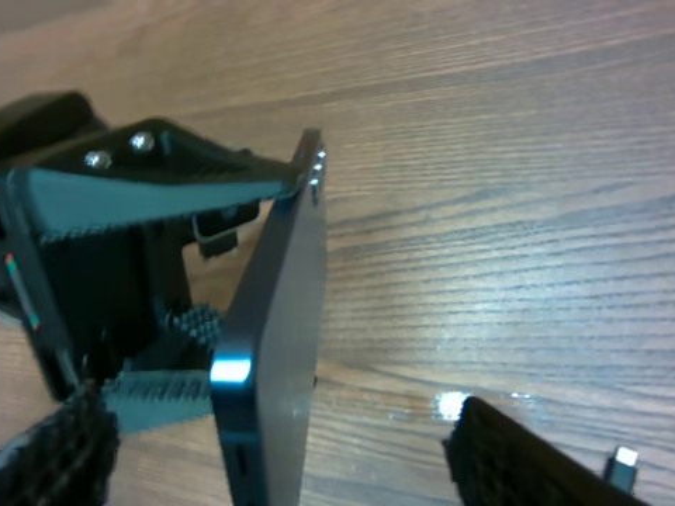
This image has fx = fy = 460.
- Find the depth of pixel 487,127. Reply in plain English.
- Depth: 32.3 centimeters.
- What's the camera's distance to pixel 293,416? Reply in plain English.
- Estimated at 11.3 centimeters.
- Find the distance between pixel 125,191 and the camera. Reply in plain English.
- Roughly 12.3 centimeters.
